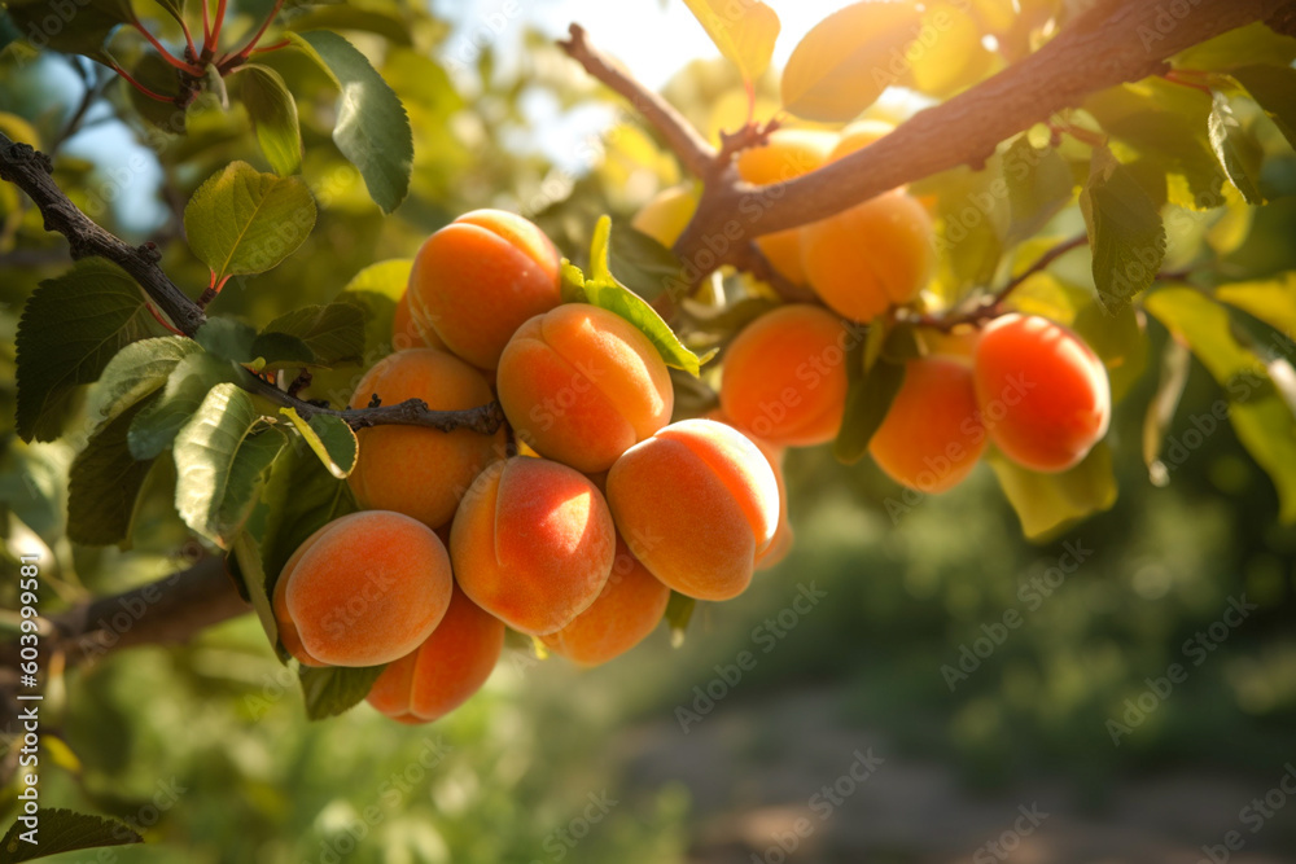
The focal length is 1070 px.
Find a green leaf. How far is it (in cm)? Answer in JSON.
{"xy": [73, 340], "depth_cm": 28.4}
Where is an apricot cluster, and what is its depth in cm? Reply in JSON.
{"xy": [522, 486], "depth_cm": 28.2}
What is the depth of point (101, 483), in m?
0.277
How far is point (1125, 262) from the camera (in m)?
0.317
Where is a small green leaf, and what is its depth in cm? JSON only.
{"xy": [364, 117], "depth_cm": 33.2}
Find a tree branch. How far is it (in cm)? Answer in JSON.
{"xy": [643, 102], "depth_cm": 40.8}
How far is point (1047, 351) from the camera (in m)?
0.376
